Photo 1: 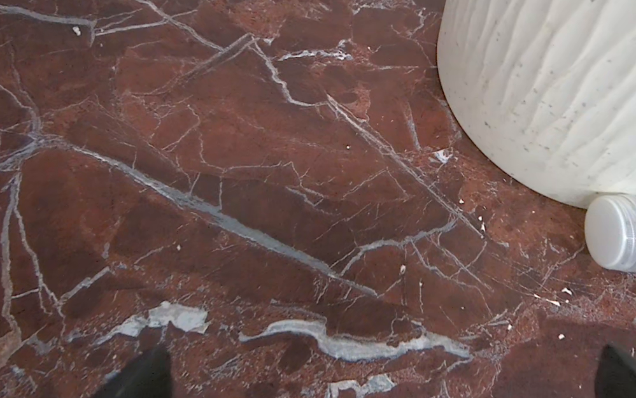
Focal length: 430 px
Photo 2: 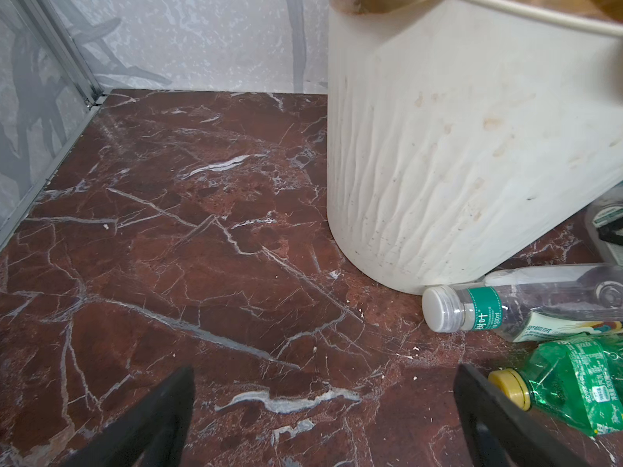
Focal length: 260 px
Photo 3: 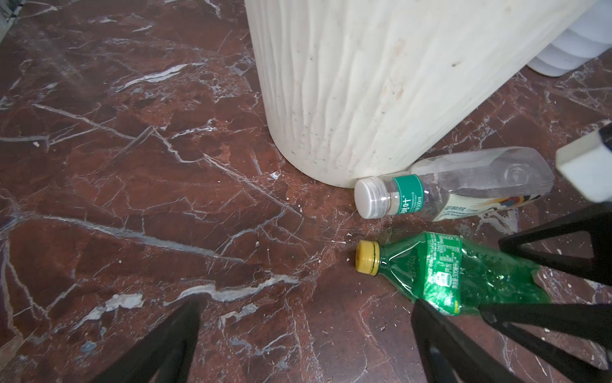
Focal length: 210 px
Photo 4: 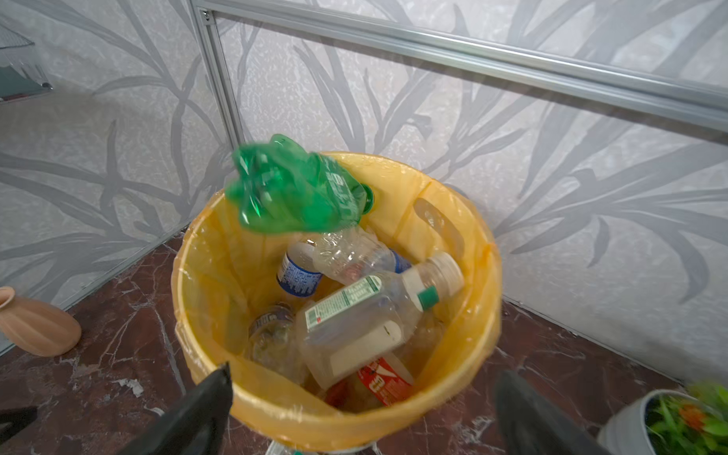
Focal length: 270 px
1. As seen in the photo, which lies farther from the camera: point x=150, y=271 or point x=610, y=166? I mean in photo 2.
point x=150, y=271
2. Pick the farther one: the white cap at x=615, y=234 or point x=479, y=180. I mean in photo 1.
point x=479, y=180
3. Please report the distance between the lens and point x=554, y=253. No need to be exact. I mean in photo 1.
about 26 cm
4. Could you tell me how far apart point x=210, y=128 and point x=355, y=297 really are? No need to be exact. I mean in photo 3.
about 26 cm
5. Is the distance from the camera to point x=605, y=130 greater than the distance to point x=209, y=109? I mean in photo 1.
nope
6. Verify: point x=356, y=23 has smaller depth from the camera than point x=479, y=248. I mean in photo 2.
yep
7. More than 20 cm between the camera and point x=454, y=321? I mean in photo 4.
yep
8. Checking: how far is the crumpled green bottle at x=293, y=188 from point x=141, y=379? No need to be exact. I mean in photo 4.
about 41 cm
